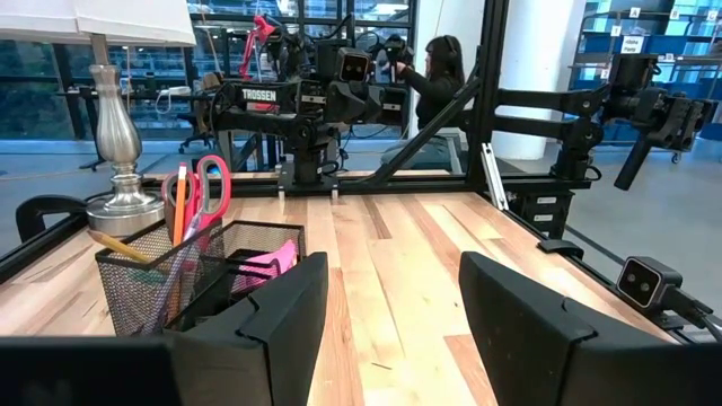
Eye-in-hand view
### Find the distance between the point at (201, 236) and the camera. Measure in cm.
34.3 centimeters

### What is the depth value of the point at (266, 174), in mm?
875 millimeters

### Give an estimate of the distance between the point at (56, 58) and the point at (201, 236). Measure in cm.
492.7 centimeters

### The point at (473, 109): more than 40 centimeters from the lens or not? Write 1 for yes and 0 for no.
1

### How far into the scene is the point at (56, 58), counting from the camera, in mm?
3826 millimeters

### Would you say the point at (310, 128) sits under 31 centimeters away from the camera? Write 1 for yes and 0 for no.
0

